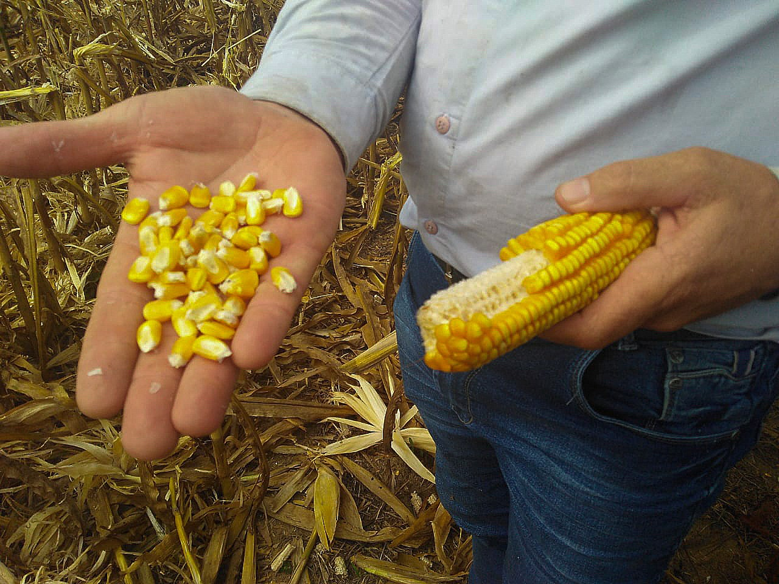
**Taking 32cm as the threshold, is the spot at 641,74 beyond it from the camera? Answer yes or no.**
yes

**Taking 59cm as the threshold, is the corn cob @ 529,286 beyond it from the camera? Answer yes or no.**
no

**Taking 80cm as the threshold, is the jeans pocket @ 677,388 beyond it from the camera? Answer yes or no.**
no

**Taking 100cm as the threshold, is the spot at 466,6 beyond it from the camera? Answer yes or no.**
no

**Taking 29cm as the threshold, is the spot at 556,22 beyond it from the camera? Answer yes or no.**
yes

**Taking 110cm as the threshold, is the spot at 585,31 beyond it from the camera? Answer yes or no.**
no

